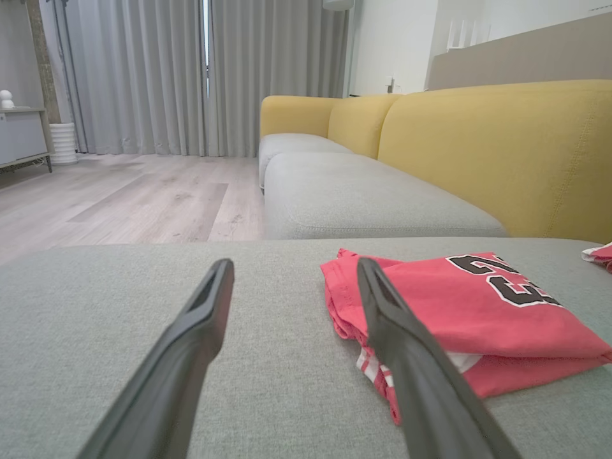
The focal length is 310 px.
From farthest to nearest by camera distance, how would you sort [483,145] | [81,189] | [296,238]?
1. [81,189]
2. [483,145]
3. [296,238]

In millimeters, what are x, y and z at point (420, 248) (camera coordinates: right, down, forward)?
(170, 28, 468)

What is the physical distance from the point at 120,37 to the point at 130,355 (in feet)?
12.813

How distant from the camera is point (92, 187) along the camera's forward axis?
2069 mm

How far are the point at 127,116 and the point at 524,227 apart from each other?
12.372 ft

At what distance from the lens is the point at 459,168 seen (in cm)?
101.3

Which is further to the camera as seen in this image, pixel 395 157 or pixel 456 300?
pixel 395 157

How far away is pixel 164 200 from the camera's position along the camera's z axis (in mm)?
1884

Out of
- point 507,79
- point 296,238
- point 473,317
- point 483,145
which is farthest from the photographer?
point 507,79

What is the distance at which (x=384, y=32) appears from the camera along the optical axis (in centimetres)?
238.4

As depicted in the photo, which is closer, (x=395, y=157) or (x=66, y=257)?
(x=66, y=257)

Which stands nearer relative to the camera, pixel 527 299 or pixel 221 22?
pixel 527 299

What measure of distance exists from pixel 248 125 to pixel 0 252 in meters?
2.769

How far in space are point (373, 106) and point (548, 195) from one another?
4.166ft

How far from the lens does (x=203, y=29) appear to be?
3160mm

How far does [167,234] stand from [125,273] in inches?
43.60

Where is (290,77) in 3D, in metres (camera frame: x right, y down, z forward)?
(-0.172, -1.655, 3.430)

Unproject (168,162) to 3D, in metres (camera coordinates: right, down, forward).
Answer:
(-1.384, -0.679, 3.096)

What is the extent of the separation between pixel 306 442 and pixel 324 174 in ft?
2.904

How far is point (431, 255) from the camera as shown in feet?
1.423

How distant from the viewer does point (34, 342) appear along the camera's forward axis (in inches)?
9.48

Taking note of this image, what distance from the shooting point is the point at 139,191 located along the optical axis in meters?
2.046

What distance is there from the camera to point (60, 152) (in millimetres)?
2621
